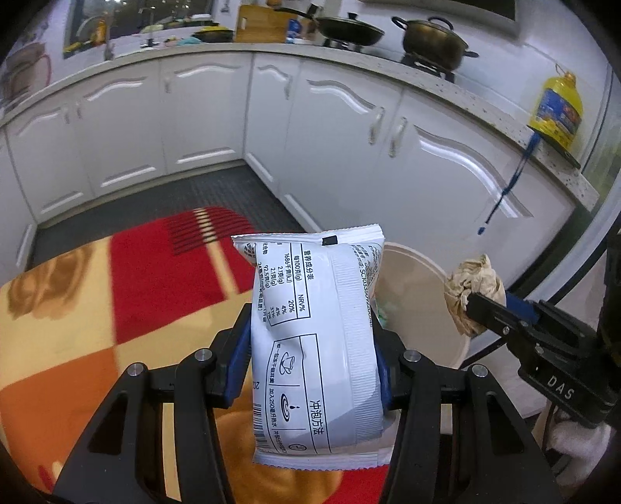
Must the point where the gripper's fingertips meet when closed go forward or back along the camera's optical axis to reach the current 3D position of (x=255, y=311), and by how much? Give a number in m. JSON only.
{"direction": "back", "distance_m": 0.032}

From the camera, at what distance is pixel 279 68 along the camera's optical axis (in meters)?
0.76

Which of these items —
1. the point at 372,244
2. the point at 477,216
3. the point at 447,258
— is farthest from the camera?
the point at 447,258

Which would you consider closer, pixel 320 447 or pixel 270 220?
pixel 320 447

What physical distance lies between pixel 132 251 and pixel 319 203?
697mm

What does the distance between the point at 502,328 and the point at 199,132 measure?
1.36m

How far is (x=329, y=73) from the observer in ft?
1.89

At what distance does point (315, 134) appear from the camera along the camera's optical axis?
2.426 ft

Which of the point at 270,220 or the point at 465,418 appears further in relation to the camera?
the point at 270,220

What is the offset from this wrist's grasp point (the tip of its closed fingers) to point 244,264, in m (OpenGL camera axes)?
(-0.067, 0.023, -0.120)

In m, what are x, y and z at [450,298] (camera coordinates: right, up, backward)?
(0.104, -0.033, -0.149)

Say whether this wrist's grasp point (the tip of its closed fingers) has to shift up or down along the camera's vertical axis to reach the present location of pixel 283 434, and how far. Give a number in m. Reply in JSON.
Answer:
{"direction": "down", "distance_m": 0.033}

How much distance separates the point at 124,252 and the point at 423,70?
0.93 m

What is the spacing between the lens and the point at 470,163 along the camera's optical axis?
0.37 m

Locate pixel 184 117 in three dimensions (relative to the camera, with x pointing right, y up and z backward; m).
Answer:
(-0.613, 0.684, -0.941)

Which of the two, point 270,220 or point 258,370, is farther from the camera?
point 270,220

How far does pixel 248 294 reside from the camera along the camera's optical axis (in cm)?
22.7

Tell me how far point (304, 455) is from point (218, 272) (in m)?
0.20

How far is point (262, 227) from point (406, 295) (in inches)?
28.60

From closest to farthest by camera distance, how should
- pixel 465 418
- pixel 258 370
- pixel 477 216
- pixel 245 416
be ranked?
1. pixel 465 418
2. pixel 258 370
3. pixel 245 416
4. pixel 477 216

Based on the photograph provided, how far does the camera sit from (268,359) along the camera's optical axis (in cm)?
8.3

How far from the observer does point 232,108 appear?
41.55 inches

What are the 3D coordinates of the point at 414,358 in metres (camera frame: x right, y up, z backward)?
(0.038, -0.037, -0.072)

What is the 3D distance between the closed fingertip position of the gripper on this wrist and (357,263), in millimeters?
48

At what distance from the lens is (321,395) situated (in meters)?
0.07

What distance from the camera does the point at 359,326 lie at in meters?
0.09

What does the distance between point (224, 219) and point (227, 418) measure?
0.23m
